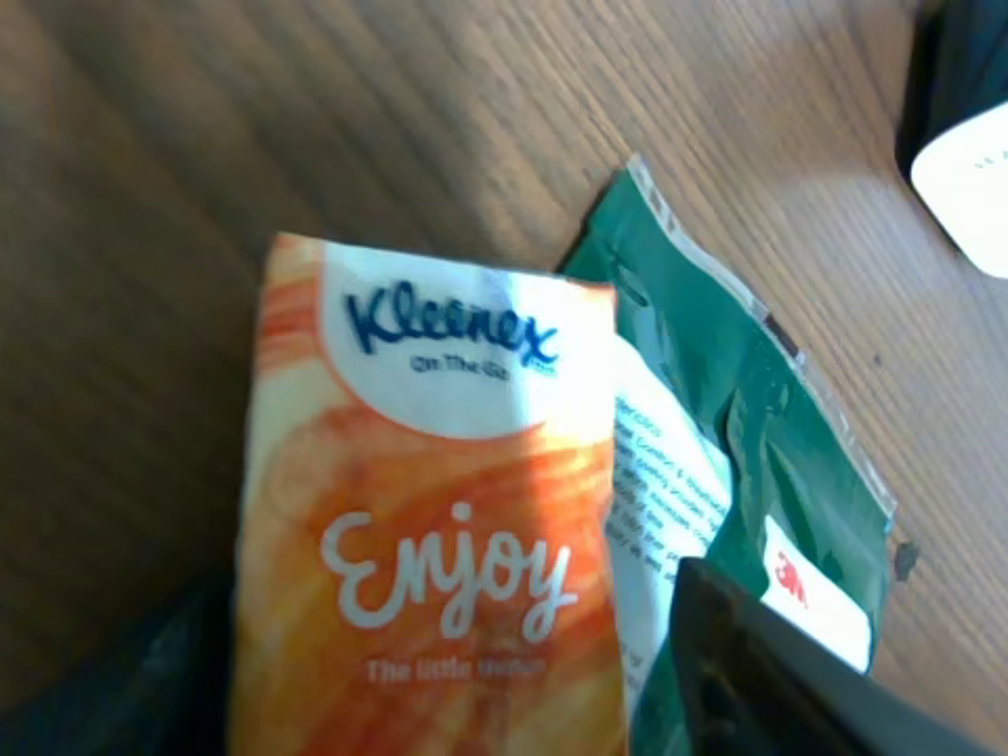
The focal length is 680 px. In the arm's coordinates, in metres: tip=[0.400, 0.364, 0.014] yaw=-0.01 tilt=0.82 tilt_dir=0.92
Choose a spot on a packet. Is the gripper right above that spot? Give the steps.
Packet: at (429, 633)
Where the gripper would land: (437, 625)
Offset right in the image ≈ -0.011 m
Offset up in the image ≈ 0.003 m
Image right, in the arm's axes = (cos(yaw), sin(yaw)) = (cos(-0.01), sin(-0.01)) = (1.000, -0.010)
Image up, in the arm's axes = (-sin(yaw), cos(yaw)) = (0.010, 1.000)
Move = offset right · image right + offset up · image up = -0.011 · (1.000, -0.010) + 0.003 · (0.010, 1.000) = (-0.011, 0.003) m
Goal = tip + move = (0.400, 0.364) + (-0.011, 0.003) = (0.389, 0.367) m
Length of the move = √((-0.011)² + 0.003²) = 0.011 m
Lined up (within 0.02 m)? 0.011 < 0.02, so yes
